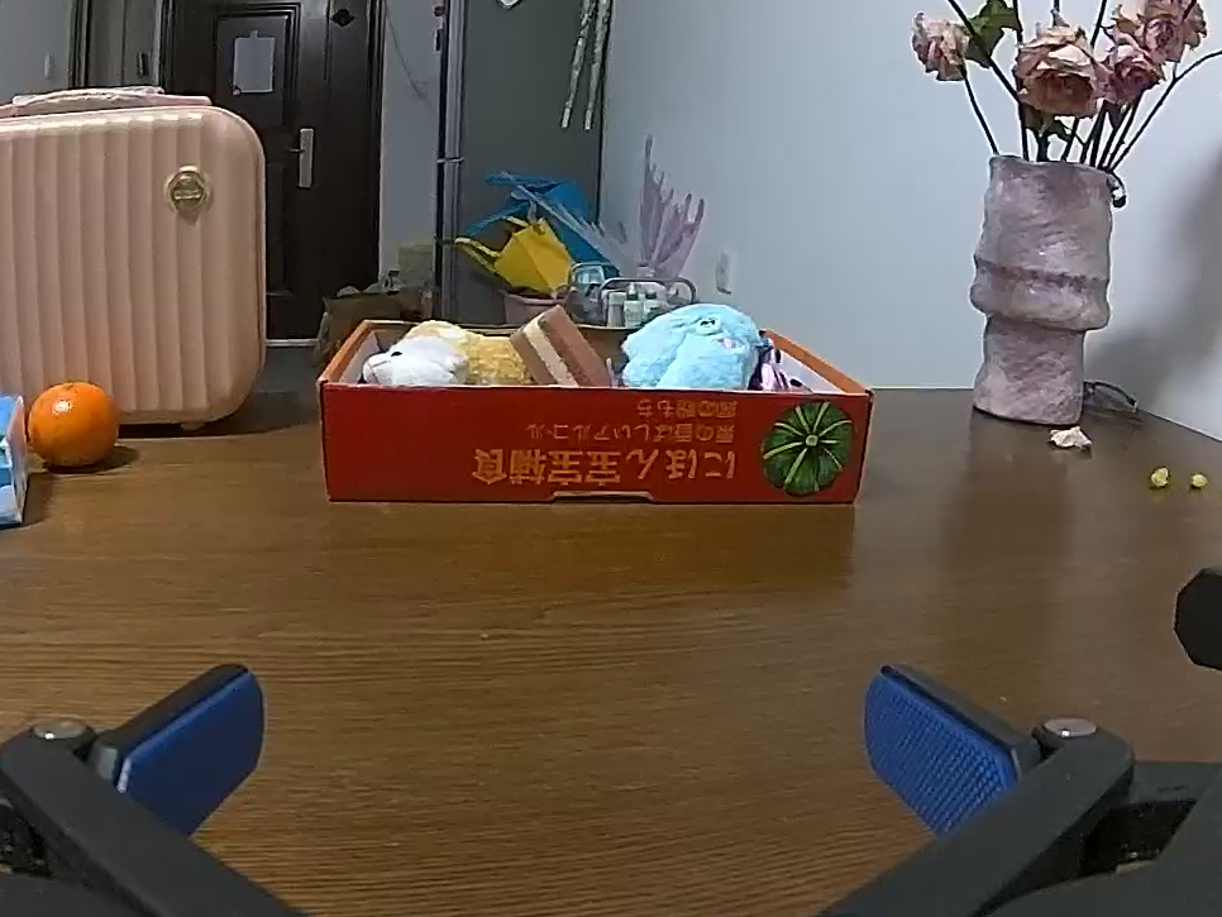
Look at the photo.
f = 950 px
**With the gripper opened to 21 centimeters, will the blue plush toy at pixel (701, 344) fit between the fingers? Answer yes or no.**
Yes

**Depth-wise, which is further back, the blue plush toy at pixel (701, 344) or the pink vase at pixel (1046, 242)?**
The pink vase

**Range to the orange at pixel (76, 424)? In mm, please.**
561 millimeters

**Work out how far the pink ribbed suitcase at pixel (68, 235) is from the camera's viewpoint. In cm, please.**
59.3 centimeters

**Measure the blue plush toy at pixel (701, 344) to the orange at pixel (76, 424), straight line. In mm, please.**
406 millimeters

